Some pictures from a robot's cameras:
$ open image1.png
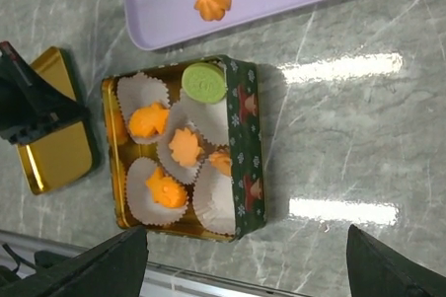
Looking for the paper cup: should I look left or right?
Left

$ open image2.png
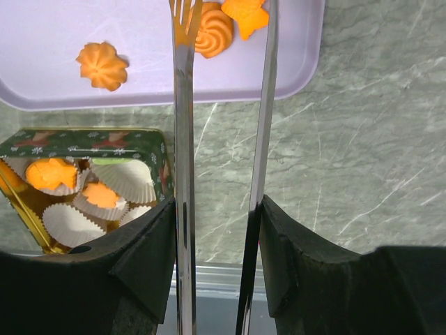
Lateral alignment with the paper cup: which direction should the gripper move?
Left

